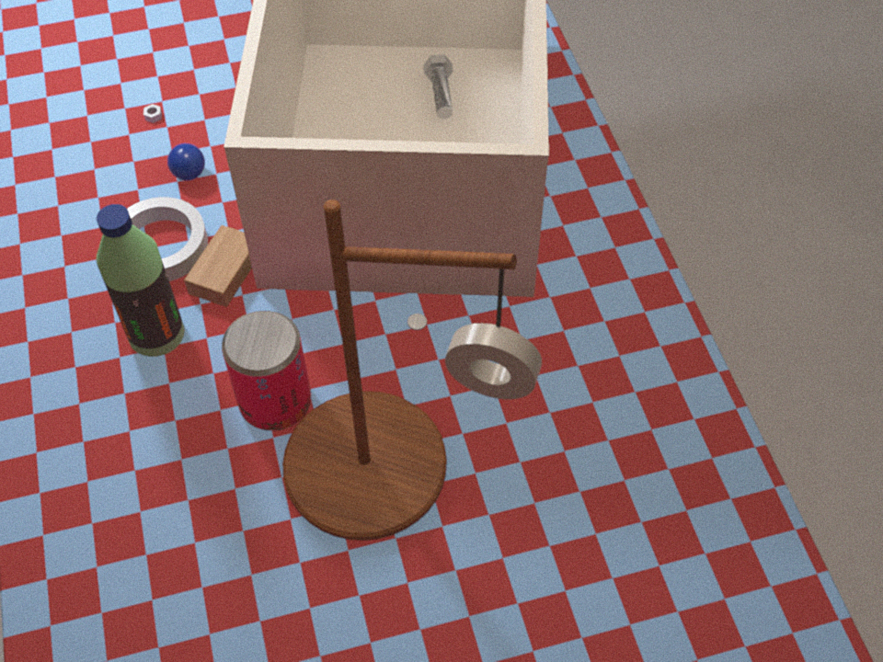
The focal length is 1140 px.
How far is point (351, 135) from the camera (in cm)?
135.9
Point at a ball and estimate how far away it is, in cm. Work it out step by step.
Position in the image: (186, 162)
Opposite edges: (167, 162), (204, 162)
Span in the image = 204 - 167 = 37 px
Physical span: about 4.1 cm
Depth = focal length * physical span / span in the image = 1140 * 4.1 / 37 = 126.3 cm
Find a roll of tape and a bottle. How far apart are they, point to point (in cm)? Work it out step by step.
Roll of tape: at (497, 348), depth: about 83.3 cm
Bottle: at (138, 284), depth: about 108.6 cm
Difference in the image plane: about 33.5 cm
Depth difference = 108.6 - 83.3 = 25.3 cm
Distance = sqrt(difference in the image plane^2 + depth difference^2) = sqrt(33.5^2 + 25.3^2) = 42.0 cm
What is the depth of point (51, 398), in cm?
115.7
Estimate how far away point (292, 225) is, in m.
1.144
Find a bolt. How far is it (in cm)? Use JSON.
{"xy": [439, 80], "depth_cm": 137.8}
